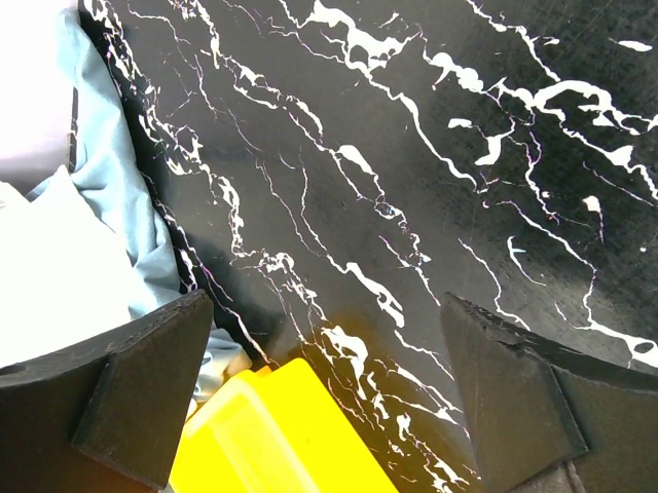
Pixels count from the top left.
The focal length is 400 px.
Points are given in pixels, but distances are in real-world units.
Determine the distance from point (454, 185) to point (146, 138).
11.8 inches.
Of point (275, 423) and point (206, 389), which one is farther from the camera?
Point (206, 389).
Report the depth value at point (146, 138).
14.6 inches.
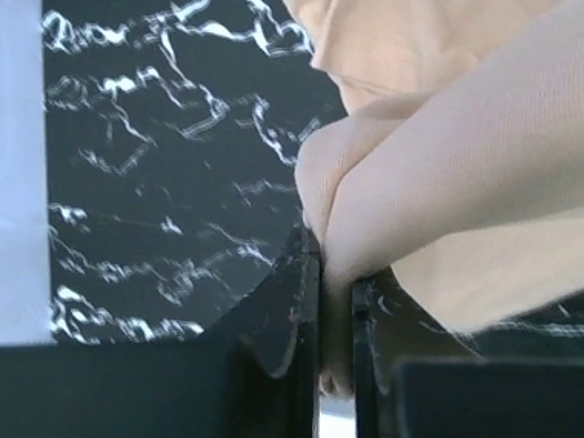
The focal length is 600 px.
Determine the distance from point (122, 383) to point (334, 56).
10.1 inches.
Of point (461, 54) and point (151, 162), which one is farther from the camera?
Point (151, 162).
Report the depth value at point (122, 383).
1.4 inches.
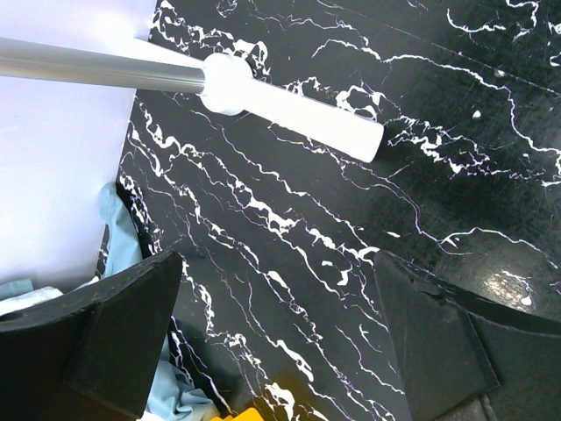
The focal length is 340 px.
Determine the distance from point (72, 173) to point (105, 47).
7.2 inches.
Of point (125, 139) and point (428, 270), which one is farther from the camera?
Point (125, 139).
Report the depth value at point (72, 173).
19.3 inches.
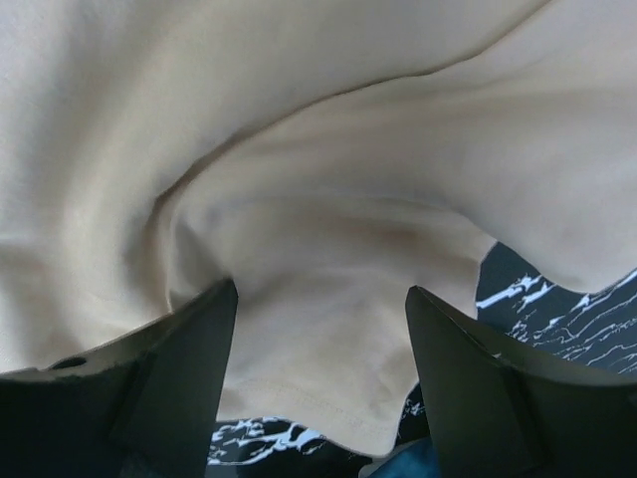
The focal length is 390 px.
Determine the distance from point (290, 29) to point (448, 45).
1.9 inches.
Of point (127, 397) and point (455, 396), which one is farther from the camera?
Point (455, 396).
Report the depth value at point (259, 381).
7.3 inches.
